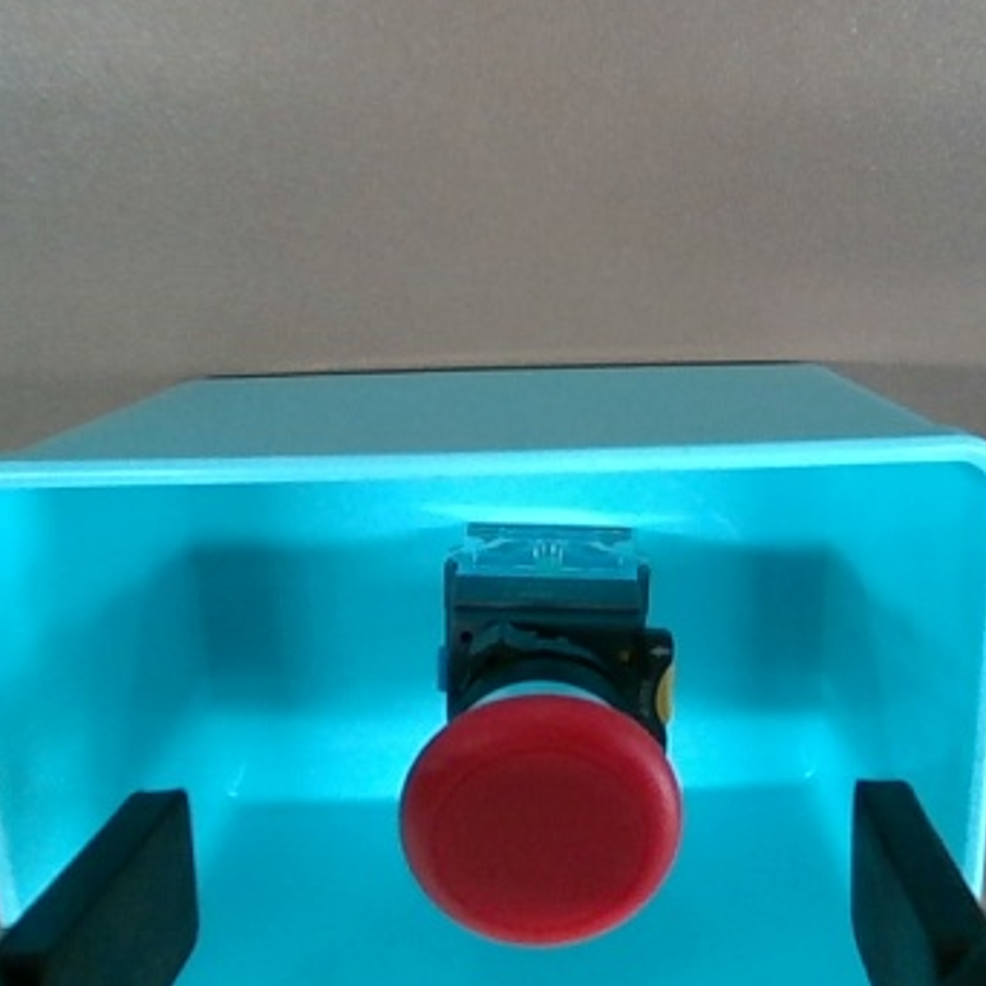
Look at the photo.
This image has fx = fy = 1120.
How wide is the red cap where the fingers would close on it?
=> About 37mm, judging by the image.
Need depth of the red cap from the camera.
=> 147mm.
